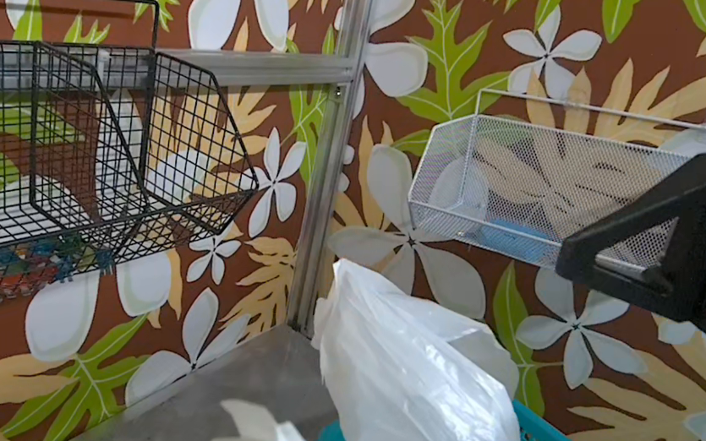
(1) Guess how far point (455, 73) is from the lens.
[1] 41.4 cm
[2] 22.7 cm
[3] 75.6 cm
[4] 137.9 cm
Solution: [3]
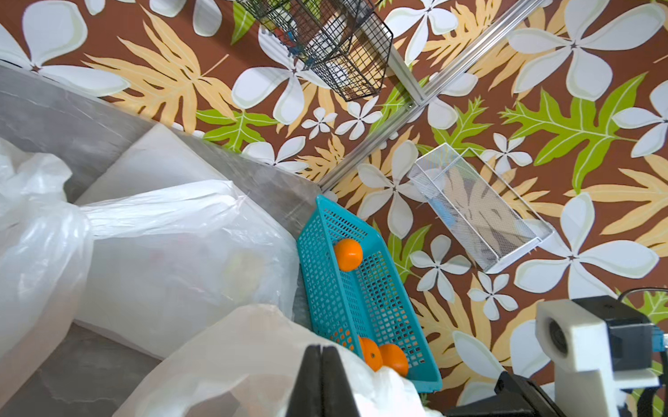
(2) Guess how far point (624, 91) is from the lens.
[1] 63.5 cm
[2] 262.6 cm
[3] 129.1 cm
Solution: [1]
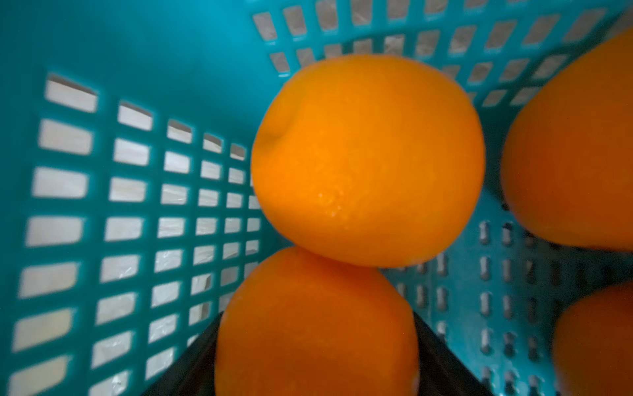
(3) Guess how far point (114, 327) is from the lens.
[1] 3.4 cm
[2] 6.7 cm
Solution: [2]
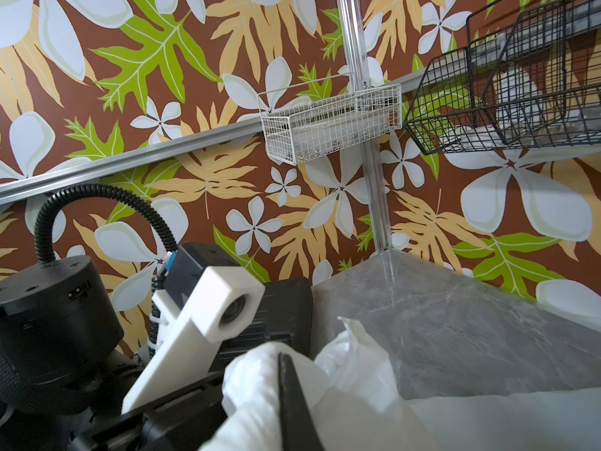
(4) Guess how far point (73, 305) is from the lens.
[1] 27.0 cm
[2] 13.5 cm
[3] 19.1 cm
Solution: [2]
